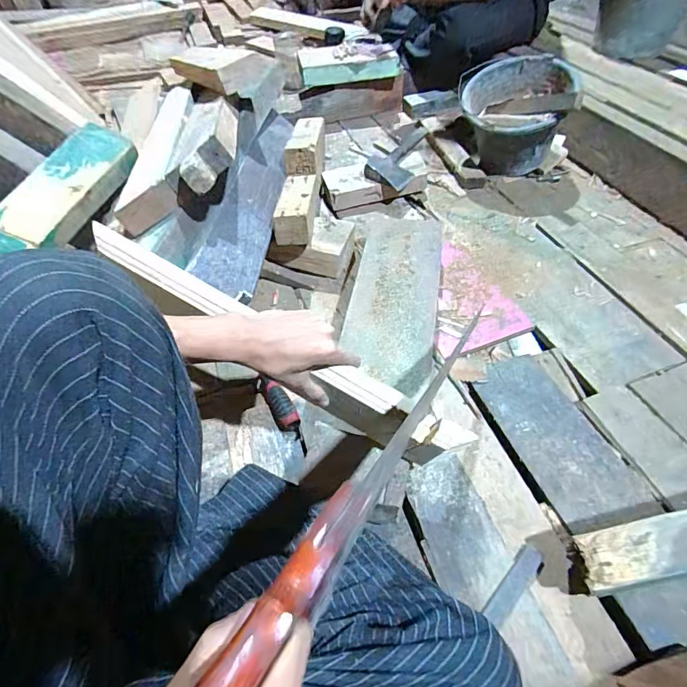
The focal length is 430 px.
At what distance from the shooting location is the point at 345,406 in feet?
1.629

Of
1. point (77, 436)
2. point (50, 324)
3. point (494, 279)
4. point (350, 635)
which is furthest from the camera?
point (494, 279)

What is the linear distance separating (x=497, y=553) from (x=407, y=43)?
1407 mm

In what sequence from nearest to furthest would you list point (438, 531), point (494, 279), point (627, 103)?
point (438, 531)
point (494, 279)
point (627, 103)

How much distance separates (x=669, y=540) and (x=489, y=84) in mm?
973

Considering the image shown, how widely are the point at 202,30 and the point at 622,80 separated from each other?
1.686 m

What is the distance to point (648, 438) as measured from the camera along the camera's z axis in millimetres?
627

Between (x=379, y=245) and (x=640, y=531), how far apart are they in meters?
0.571

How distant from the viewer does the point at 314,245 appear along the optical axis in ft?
2.750

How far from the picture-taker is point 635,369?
2.290 feet

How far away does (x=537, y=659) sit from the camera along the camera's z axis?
467 mm

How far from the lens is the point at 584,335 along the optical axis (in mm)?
749

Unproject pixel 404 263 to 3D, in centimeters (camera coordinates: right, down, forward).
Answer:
(11.0, -14.4, 77.0)

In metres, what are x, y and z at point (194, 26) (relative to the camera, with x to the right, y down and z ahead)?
(-0.646, -1.372, 1.861)

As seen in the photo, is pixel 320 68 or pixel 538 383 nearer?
pixel 538 383

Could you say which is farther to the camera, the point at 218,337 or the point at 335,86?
the point at 335,86

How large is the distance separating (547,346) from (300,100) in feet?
3.303

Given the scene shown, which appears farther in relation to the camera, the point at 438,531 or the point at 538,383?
the point at 538,383

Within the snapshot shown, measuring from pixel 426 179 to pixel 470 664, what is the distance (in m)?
0.942

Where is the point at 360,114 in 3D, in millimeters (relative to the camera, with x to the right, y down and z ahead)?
(51, -686, 1288)

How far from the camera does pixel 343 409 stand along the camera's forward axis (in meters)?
0.504

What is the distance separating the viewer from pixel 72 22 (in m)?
1.772

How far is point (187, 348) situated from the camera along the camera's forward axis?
39.7 centimetres
